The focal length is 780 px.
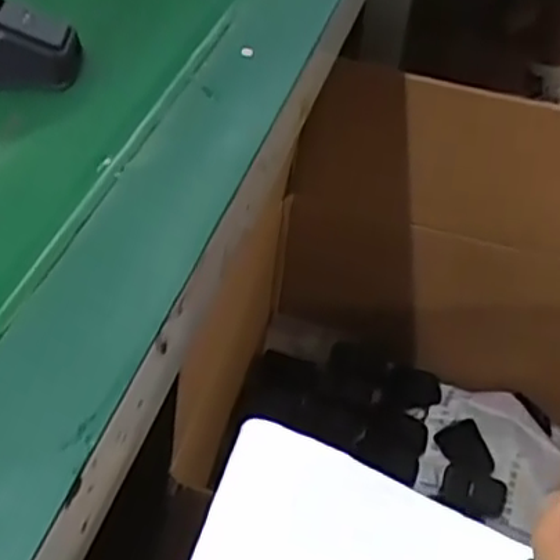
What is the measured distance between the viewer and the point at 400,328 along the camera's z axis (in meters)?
0.951

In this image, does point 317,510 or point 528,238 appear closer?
point 317,510

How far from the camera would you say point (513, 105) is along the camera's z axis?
672 mm

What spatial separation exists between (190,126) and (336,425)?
674mm

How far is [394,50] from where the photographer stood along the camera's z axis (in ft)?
3.381

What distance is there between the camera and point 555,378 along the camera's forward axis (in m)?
0.907

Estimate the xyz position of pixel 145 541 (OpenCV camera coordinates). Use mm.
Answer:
(-87, 169, 513)

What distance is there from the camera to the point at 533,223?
764 mm

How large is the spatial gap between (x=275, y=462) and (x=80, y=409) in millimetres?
75

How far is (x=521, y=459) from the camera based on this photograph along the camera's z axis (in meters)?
0.885

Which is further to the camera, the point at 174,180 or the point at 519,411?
the point at 519,411

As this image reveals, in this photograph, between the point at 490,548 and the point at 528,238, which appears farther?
the point at 528,238

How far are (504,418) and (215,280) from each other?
63.7 centimetres

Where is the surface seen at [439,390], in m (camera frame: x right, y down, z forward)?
(0.189, 0.131, 0.932)

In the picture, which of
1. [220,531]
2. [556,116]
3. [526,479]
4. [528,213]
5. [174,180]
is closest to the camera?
[220,531]

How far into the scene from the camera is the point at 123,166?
351mm

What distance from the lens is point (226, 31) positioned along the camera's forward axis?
442mm

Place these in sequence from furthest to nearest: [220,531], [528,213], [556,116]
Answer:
[528,213]
[556,116]
[220,531]

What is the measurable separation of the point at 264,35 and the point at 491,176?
14.60 inches

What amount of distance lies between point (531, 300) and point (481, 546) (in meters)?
0.573

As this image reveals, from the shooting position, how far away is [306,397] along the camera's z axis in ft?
3.215

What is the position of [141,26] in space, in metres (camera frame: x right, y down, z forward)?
(-0.196, -0.359, 1.084)

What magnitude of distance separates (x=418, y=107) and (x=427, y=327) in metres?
0.307
